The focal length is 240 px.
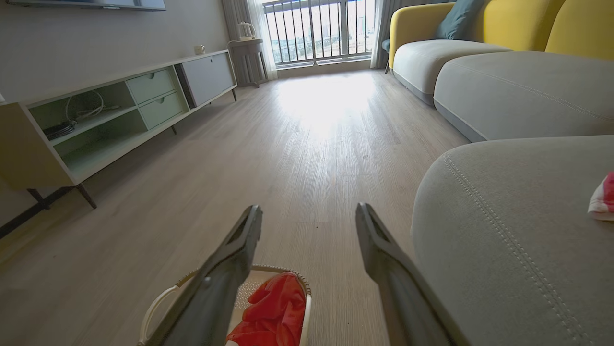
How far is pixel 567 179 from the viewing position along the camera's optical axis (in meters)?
0.301

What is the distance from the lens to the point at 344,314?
556 millimetres

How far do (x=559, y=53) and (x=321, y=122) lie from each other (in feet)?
4.547

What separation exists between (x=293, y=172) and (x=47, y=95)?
3.550 ft

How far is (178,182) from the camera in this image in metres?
1.226

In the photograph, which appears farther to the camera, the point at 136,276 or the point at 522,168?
the point at 136,276

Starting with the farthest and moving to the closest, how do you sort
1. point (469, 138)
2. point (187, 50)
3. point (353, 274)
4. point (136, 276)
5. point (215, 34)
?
point (215, 34) → point (187, 50) → point (469, 138) → point (136, 276) → point (353, 274)

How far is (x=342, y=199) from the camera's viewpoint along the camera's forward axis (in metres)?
0.926

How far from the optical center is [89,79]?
1.429 meters

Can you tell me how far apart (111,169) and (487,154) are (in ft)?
6.226

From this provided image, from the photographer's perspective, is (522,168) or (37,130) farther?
(37,130)

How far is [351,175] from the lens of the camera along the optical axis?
107.3 cm

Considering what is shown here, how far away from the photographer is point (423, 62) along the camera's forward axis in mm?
1674

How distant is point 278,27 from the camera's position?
3466 millimetres

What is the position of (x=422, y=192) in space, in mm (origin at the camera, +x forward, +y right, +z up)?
(496, 244, -42)

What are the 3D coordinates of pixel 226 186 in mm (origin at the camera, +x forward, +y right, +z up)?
(1127, -375, -69)

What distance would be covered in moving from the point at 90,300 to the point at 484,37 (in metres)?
2.806
